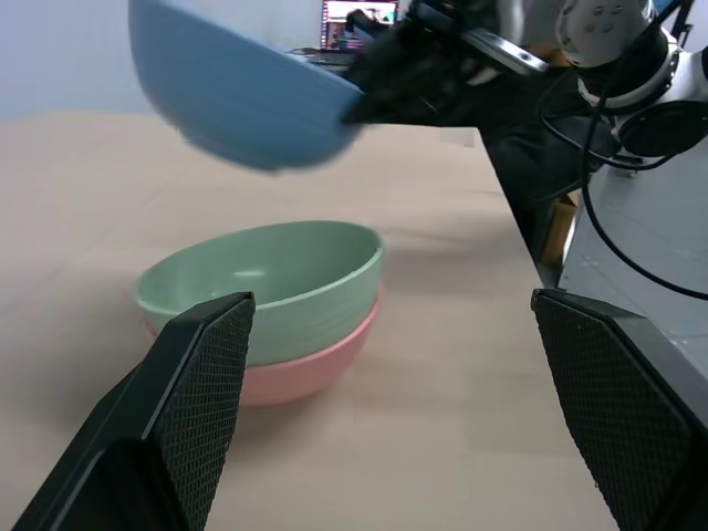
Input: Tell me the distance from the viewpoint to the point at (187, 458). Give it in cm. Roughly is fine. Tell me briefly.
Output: 6 centimetres from the camera.
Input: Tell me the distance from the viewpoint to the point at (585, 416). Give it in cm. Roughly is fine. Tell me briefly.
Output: 8 centimetres from the camera.
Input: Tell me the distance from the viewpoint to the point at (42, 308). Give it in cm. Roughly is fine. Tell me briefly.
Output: 32 centimetres from the camera.
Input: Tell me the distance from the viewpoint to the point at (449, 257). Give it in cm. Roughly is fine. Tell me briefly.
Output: 39 centimetres from the camera.
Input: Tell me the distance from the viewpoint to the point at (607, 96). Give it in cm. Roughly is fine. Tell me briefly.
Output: 32 centimetres from the camera.
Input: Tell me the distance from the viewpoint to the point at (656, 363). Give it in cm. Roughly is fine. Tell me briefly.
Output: 6 centimetres from the camera.
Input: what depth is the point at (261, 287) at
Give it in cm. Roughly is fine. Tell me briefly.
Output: Somewhere near 29 centimetres.
